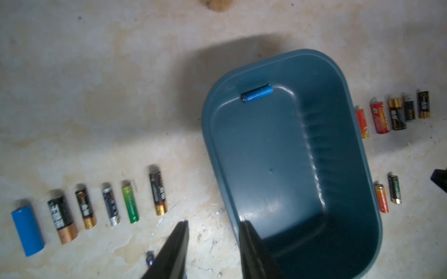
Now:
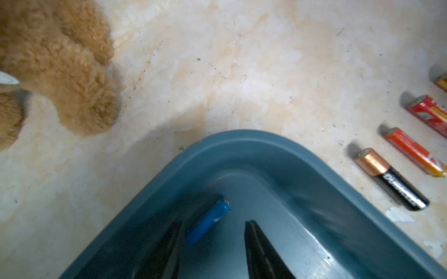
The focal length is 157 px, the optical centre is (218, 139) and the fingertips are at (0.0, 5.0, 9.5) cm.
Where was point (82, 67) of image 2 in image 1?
out of view
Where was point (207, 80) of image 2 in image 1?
[291, 23]
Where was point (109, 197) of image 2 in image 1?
[205, 58]
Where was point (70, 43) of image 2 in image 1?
out of view
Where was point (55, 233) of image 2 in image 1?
[162, 59]
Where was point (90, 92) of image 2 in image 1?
out of view
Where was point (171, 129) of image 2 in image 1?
[258, 40]
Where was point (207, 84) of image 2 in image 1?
[290, 26]
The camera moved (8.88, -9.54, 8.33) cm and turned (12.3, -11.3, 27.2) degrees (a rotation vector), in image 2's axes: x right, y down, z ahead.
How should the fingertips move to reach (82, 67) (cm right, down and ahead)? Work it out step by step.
In image 1: out of view, so can't triangulate
Depth by eye: about 12.8 cm
Right of the camera: about -11.1 cm
Down from the camera: about -5.5 cm
From the fingertips = (right, down, depth) - fingertips = (-11.1, -5.5, 12.8) - (0.0, 5.0, 9.5) = (-11.1, -10.5, 3.3) cm
If I closed now, would that point be between the fingertips? no
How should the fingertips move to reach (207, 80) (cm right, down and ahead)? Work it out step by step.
In image 1: (291, 23)
Lens distortion: small, but non-square pixels can throw off triangulation
Depth by eye: about 15.8 cm
Right of the camera: about -1.1 cm
Down from the camera: about -5.6 cm
From the fingertips = (right, down, depth) - fingertips = (-1.1, -5.6, 15.8) - (0.0, 5.0, 9.5) = (-1.1, -10.6, 6.3) cm
If I closed now, would that point be between the fingertips? no
